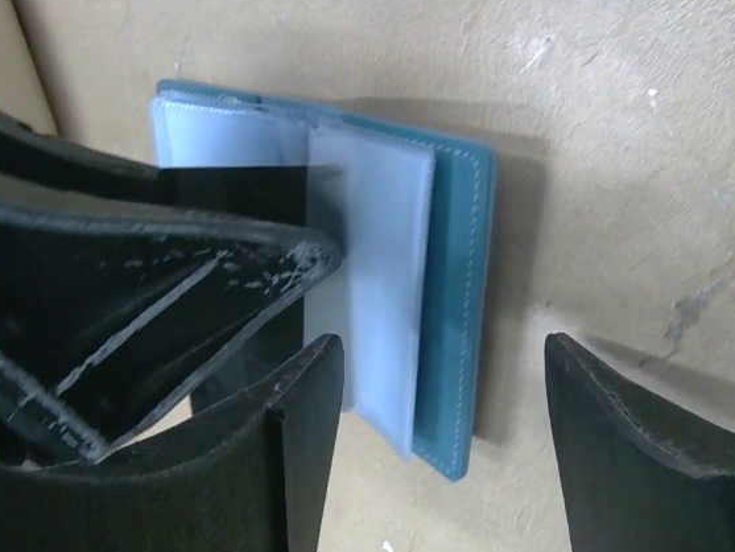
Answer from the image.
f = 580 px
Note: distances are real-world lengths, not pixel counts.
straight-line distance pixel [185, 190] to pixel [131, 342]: 49 mm
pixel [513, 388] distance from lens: 170 mm
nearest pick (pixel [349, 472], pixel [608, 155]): pixel [608, 155]
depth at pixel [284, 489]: 96 mm
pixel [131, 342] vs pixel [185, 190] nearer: pixel [131, 342]
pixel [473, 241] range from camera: 145 mm
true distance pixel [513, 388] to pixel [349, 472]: 97 mm
